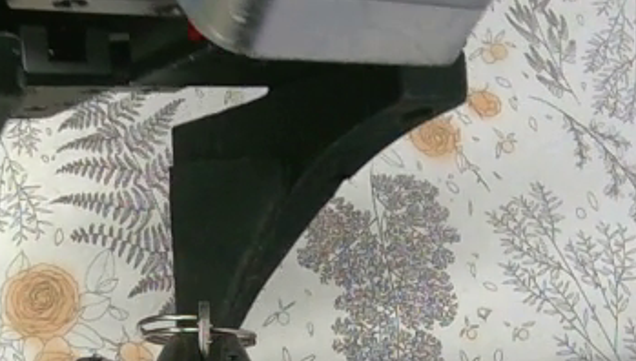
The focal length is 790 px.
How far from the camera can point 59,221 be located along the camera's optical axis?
1.333ft

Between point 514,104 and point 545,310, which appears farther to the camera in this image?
point 514,104

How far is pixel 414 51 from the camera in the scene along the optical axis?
0.383 ft

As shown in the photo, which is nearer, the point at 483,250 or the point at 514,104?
the point at 483,250

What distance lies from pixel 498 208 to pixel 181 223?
263 mm

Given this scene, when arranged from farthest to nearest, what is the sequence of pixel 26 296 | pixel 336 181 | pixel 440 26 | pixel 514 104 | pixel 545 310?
1. pixel 514 104
2. pixel 545 310
3. pixel 26 296
4. pixel 336 181
5. pixel 440 26

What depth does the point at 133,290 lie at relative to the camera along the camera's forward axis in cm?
39.9

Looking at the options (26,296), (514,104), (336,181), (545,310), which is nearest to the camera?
(336,181)

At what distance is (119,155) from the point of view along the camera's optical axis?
428 mm

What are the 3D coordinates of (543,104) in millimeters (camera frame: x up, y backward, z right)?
(43, -494, 131)

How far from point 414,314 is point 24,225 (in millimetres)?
212

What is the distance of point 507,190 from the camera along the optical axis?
466 mm

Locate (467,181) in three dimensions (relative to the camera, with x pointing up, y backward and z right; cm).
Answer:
(-0.2, -46.3, 8.2)

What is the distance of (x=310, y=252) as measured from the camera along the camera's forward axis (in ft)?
1.401

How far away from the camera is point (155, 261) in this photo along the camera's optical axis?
0.408 meters

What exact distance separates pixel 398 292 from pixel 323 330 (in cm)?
4.7

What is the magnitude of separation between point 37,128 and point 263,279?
25.6cm

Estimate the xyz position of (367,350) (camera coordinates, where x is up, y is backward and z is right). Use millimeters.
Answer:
(-89, -411, 24)

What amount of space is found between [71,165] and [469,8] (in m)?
0.344

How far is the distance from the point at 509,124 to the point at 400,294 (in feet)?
0.417

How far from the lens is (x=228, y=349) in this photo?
13.0cm

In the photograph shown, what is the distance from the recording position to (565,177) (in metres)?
0.476

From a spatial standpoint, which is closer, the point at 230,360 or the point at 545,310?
the point at 230,360
